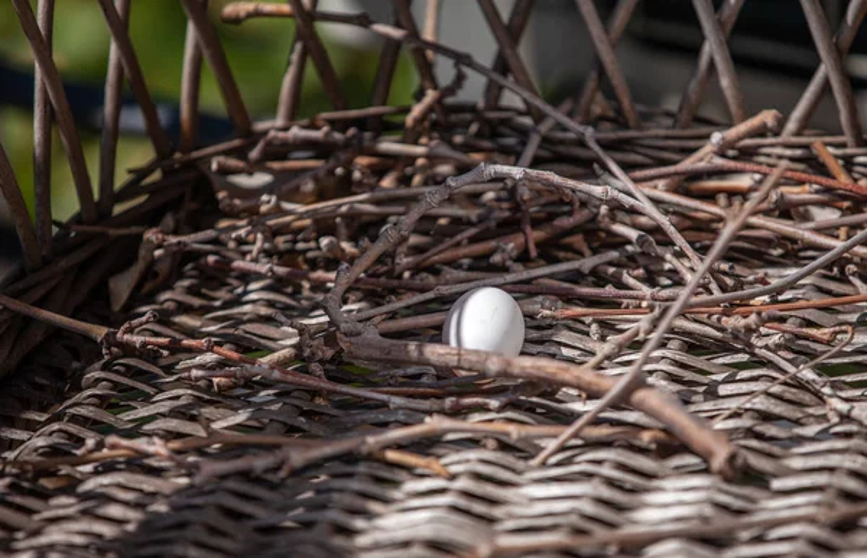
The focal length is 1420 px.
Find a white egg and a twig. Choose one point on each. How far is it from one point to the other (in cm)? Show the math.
White egg: pixel (486, 323), depth ≈ 45.2 cm
Twig: pixel (663, 323), depth ≈ 39.0 cm
Difference in the image plane ≈ 4.6 cm
Depth difference = 45.2 − 39.0 = 6.2 cm
Straight-line distance = √(difference in the image plane² + depth difference²) = √(4.6² + 6.2²) = 7.7 cm
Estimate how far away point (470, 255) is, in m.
0.527
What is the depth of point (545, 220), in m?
0.548
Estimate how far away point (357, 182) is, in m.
0.561
